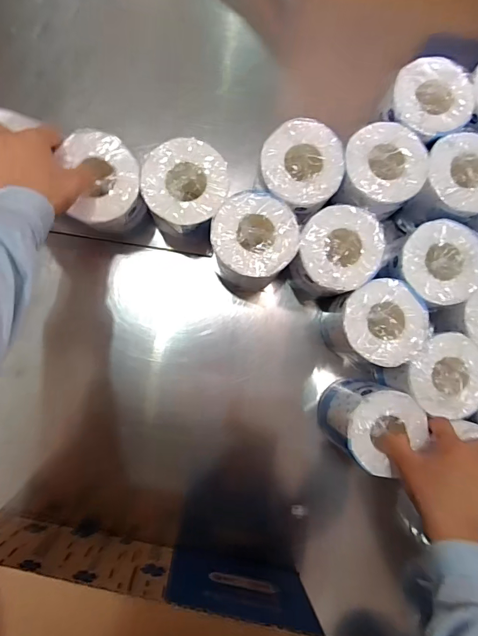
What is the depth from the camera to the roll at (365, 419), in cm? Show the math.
Edges: (337, 380), (417, 449)
True span across the view ≈ 12.7 cm
Apparent span = sqrt((417 - 337)^2 + (449 - 380)^2) = 106 px
Focal length ≈ 420 px
Distance from the camera = focal length * true span / apparent span = 420 * 12.7 / 106 = 50.3 cm
